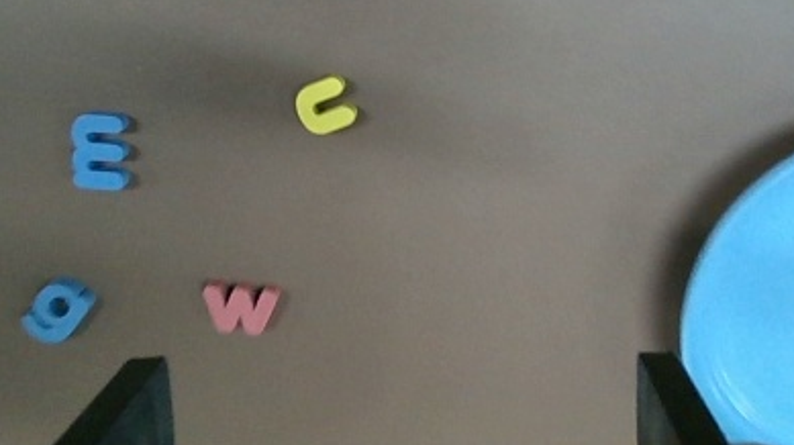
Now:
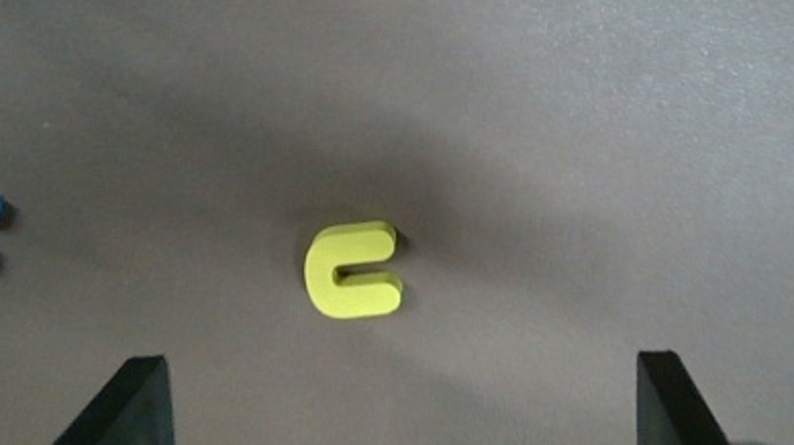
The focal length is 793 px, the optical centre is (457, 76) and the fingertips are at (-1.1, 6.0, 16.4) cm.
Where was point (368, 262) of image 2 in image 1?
[333, 97]
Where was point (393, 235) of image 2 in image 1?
[343, 81]
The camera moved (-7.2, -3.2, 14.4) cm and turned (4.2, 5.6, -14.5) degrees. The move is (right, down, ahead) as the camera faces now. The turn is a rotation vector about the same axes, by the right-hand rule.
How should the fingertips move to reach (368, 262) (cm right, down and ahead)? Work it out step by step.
In image 1: (333, 97)
Lens distortion: small
Without the rotation = (333, 97) rotated by (-4.2, -5.6, 14.5) degrees = (244, 113)
Shift in y = 113 − 262 = -149 px
Pixels from centre = 113 − 76 = 37 px
Depth = (focal length × move down − pixels from centre × move ahead) ÷ shift = (793 × (-3.2) − 37 × 14.4) ÷ (-149) = (-2537.6 − 532.8) ÷ (-149) = -3070.4 ÷ (-149) = 20.6 cm
Right of the camera = (x − centre x) × depth ÷ focal length = (368 − 457) × 20.6 ÷ 793 = -2.3 cm
Down from the camera = (y − centre y) × depth ÷ focal length = (262 − 76) × 20.6 ÷ 793 = 4.8 cm
From the fingertips = (right, down, depth) − fingertips = (-2.3, 4.8, 20.6) − (-1.1, 6.0, 16.4) = (-1.2, -1.2, 4.2) cm
Is that point where the fingertips would close? no
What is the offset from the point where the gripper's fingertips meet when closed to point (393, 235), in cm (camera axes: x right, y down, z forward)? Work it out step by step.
In image 1: (343, 81)
Lens distortion: small
Without the rotation = (343, 81) rotated by (-4.2, -5.6, 14.5) degrees = (258, 100)
Shift in x = 258 − 393 = -135 px
Pixels from centre = 258 − 457 = -199 px
Depth = (focal length × move right − pixels from centre × move ahead) ÷ shift = (793 × (-7.2) − (-199) × 14.4) ÷ (-135) = (-5709.6 − (-2865.6)) ÷ (-135) = -2844 ÷ (-135) = 21.1 cm
Right of the camera = (x − centre x) × depth ÷ focal length = (393 − 457) × 21.1 ÷ 793 = -1.7 cm
Down from the camera = (y − centre y) × depth ÷ focal length = (235 − 76) × 21.1 ÷ 793 = 4.2 cm
From the fingertips = (right, down, depth) − fingertips = (-1.7, 4.2, 21.1) − (-1.1, 6.0, 16.4) = (-0.6, -1.8, 4.7) cm
Is that point where the fingertips would close? no
